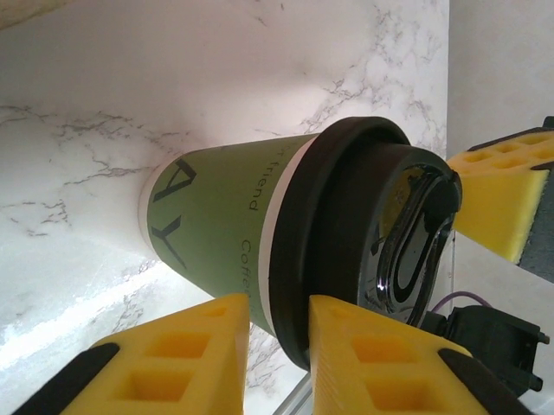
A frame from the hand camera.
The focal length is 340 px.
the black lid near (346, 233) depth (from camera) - 0.09 m.
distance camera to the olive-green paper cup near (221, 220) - 0.11 m.
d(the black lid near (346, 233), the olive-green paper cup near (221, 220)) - 0.04 m.
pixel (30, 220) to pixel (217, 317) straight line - 0.10 m.
